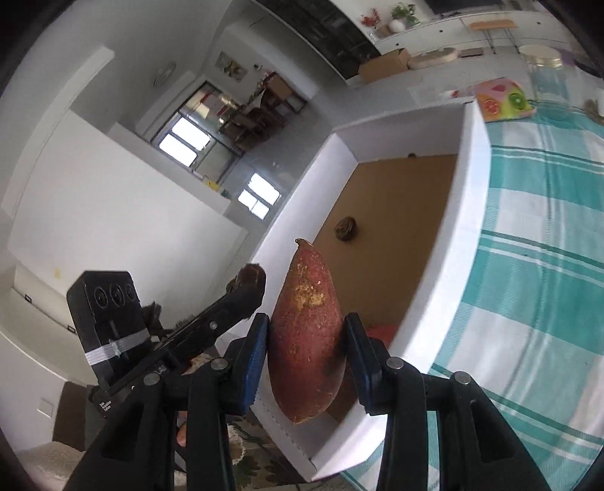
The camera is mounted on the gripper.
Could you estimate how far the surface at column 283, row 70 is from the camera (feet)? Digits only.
10
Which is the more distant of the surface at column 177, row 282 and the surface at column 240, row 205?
surface at column 240, row 205
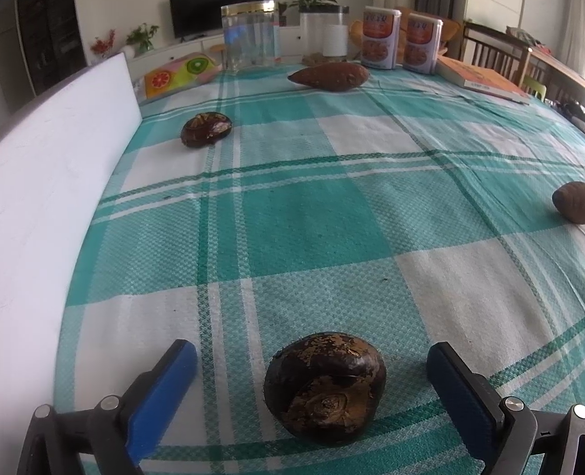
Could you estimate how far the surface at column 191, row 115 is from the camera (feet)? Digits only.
1
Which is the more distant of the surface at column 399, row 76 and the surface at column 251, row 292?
surface at column 399, row 76
